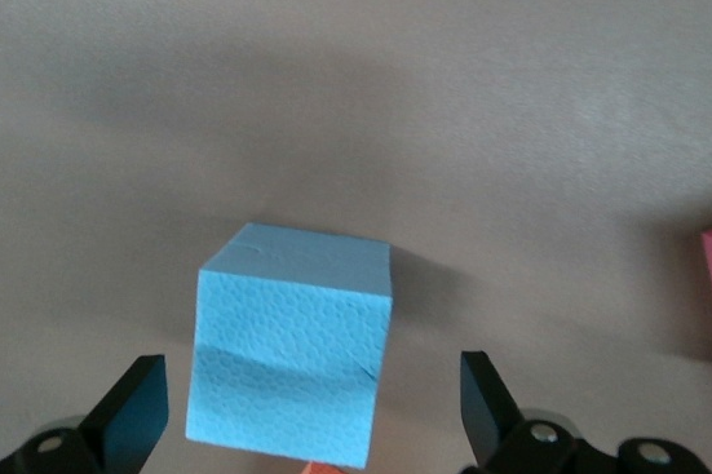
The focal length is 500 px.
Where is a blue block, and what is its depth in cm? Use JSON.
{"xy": [293, 301], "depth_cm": 15.1}
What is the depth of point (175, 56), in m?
0.201
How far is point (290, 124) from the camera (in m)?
0.202
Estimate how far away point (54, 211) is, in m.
0.215
